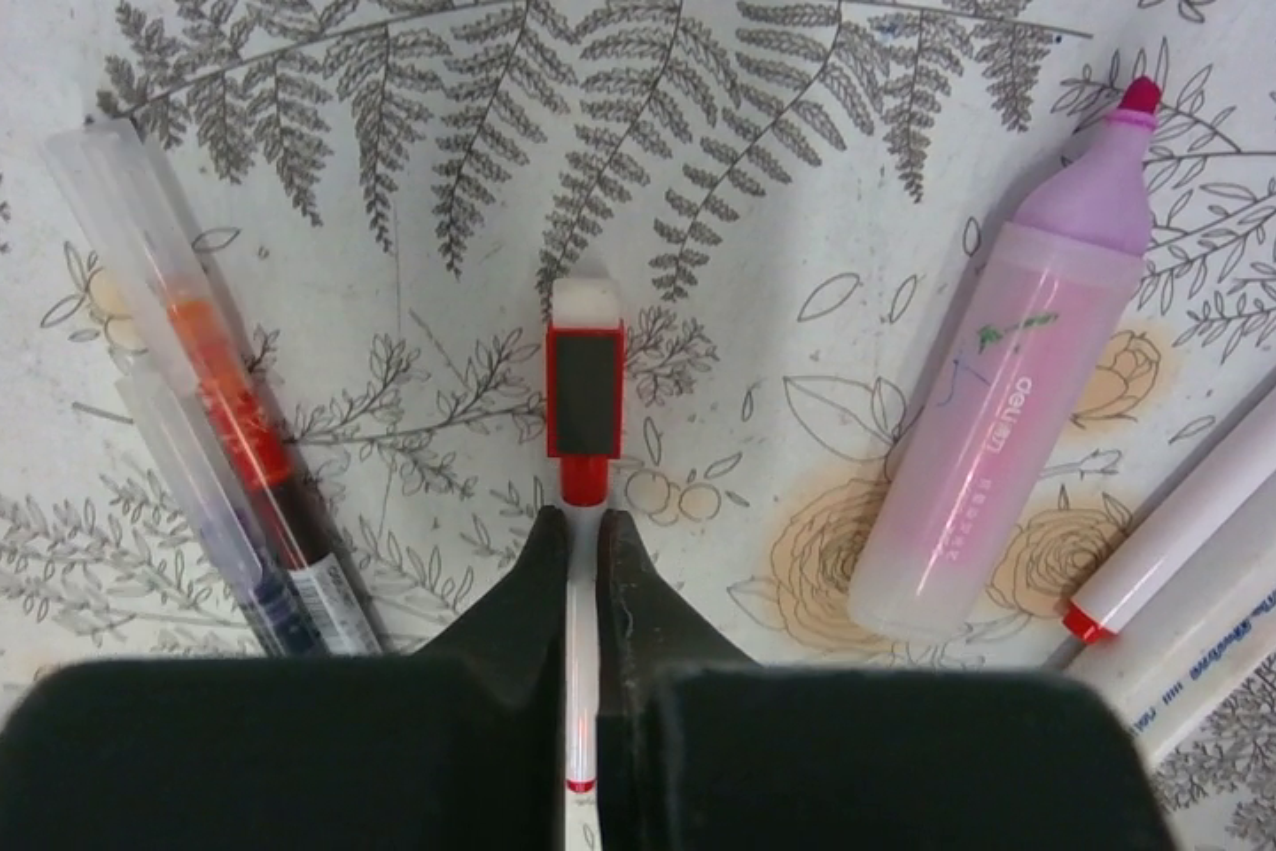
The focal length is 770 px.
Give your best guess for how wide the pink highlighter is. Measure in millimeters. 23 mm
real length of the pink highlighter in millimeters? 101 mm
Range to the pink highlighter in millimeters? 121 mm
